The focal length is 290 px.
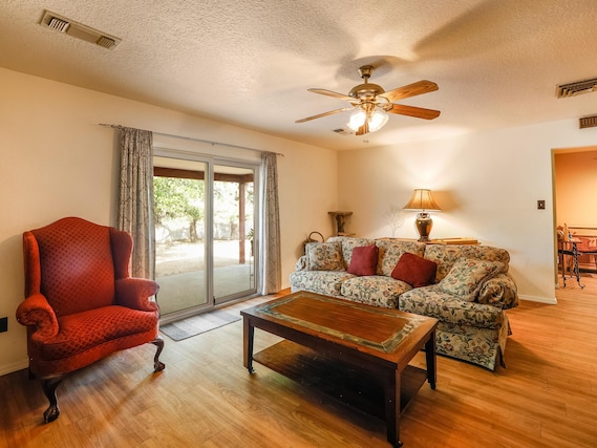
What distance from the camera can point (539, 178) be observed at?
4.00 metres

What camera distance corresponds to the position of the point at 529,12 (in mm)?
1726

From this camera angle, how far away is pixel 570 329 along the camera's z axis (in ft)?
10.0

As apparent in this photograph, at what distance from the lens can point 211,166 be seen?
12.7 feet

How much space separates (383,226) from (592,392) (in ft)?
11.8

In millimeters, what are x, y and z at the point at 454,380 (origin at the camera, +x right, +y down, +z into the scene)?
(1195, 1194, 2220)

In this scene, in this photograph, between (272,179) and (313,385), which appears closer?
(313,385)

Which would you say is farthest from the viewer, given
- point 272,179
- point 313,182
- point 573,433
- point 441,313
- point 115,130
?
point 313,182

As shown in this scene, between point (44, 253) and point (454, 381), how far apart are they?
3368 mm

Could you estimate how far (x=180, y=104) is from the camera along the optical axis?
325cm

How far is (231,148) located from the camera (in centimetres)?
407

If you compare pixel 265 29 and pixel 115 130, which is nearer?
pixel 265 29

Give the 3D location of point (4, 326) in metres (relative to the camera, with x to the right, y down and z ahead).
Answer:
(-2.43, 0.85, 2.47)

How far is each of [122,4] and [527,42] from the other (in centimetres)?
264

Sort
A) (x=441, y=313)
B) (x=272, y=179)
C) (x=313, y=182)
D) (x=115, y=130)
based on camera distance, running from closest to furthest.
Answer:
1. (x=441, y=313)
2. (x=115, y=130)
3. (x=272, y=179)
4. (x=313, y=182)

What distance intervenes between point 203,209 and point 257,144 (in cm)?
130

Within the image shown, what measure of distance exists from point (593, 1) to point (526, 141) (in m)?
2.88

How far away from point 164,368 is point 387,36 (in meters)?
3.05

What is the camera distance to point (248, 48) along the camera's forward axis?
7.01 feet

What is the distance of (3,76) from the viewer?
8.03 feet

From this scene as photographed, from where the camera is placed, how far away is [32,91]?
257 cm

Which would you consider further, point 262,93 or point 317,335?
point 262,93

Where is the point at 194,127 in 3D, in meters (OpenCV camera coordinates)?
(-1.28, -1.19, 3.65)
